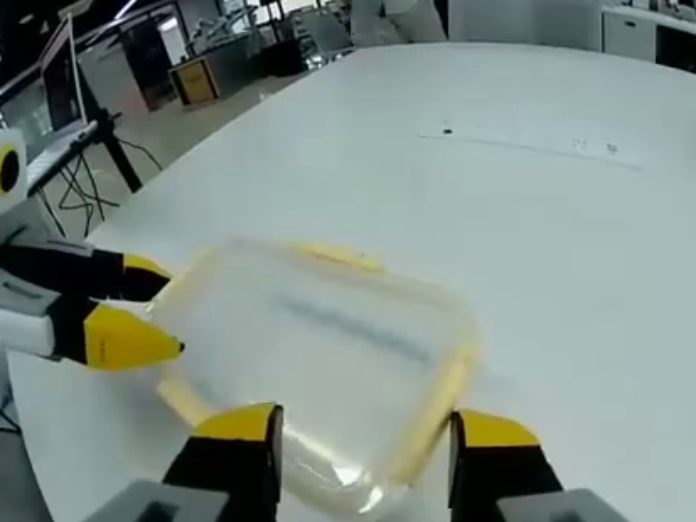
### Is pixel (425, 497) out past 200 millimetres from the camera?
No

### Is pixel (588, 140) set back farther from the camera than pixel (221, 322)?
Yes

### What depth does the camera see pixel (460, 214) at? [millimetres]
~300 millimetres

### I'd like the distance from the camera to pixel (219, 394). [millimetres]
~195 millimetres

